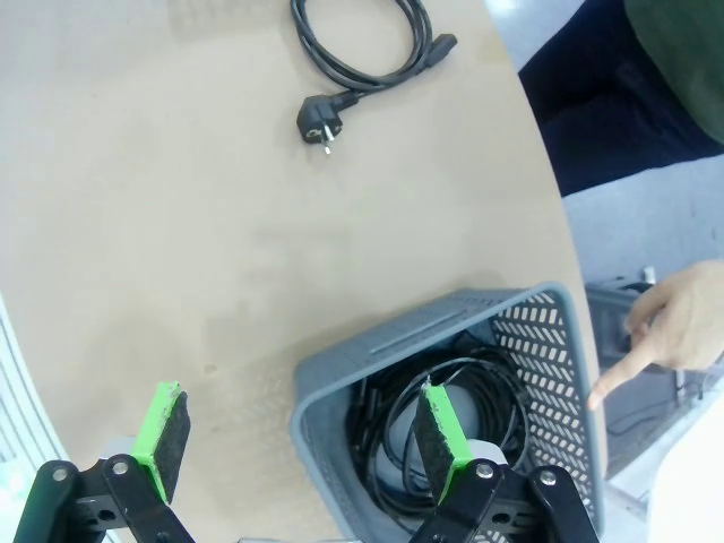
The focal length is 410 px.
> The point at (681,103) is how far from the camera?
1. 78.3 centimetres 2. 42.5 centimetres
2
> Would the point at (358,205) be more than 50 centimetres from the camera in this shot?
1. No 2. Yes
1
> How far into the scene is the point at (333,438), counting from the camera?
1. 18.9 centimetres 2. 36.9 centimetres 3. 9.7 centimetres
2
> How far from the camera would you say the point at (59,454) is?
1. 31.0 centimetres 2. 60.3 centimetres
1
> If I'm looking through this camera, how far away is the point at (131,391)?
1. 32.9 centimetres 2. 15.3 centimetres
1
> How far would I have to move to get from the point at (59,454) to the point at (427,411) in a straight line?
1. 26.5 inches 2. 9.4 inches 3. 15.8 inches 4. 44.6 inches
3
